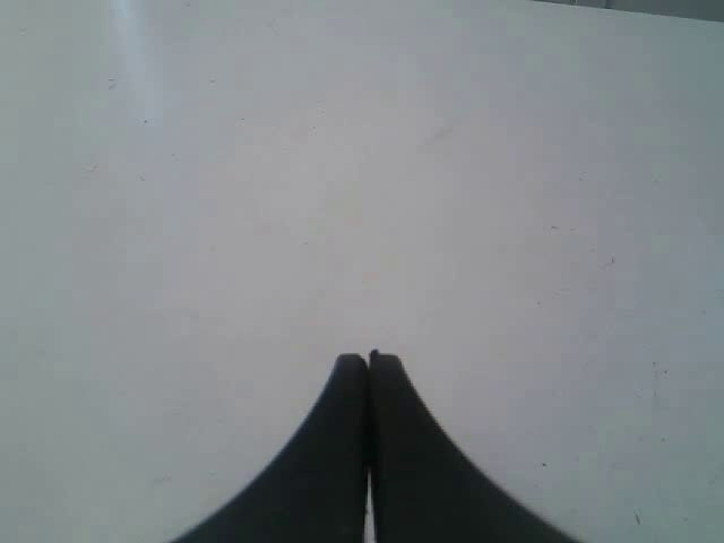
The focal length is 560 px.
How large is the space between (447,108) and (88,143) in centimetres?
27.3

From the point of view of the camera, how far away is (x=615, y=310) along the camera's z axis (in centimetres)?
30.5

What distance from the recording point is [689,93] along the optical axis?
0.51m

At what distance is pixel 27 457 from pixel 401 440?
0.659 ft

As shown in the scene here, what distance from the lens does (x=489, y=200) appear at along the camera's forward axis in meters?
0.37

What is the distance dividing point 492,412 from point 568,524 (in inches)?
2.04

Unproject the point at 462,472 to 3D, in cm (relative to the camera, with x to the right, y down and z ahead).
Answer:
(1.3, 3.0, 7.4)

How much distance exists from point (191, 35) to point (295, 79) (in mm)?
125

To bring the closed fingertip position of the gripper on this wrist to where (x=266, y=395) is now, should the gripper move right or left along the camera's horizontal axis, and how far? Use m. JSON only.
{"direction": "left", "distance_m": 0.043}

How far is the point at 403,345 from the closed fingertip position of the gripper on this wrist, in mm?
158

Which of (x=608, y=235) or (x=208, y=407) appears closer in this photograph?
(x=208, y=407)

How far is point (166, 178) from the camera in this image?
360 millimetres

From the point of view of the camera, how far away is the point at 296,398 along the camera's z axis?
24.9 centimetres

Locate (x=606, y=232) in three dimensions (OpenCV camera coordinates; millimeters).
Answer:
(156, -9, 354)

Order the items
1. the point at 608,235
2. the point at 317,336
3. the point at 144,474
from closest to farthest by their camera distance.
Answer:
the point at 144,474
the point at 317,336
the point at 608,235

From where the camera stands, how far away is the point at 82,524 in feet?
0.67

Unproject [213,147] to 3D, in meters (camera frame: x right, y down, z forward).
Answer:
(-0.103, -0.069, 0.391)

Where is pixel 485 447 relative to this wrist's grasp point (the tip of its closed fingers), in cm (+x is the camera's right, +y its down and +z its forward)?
(5.2, 5.4, 12.0)

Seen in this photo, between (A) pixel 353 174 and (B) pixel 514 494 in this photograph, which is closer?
(B) pixel 514 494

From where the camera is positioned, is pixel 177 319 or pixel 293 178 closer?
pixel 177 319

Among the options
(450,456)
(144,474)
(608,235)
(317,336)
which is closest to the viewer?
(450,456)

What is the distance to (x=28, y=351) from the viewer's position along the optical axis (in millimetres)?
255

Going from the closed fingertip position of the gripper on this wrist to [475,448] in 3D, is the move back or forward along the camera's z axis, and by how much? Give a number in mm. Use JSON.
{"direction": "forward", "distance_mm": 119}

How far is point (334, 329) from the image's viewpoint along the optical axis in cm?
27.9

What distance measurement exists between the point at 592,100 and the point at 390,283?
30.0cm

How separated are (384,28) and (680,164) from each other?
1.030 ft

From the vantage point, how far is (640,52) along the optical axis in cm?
57.7
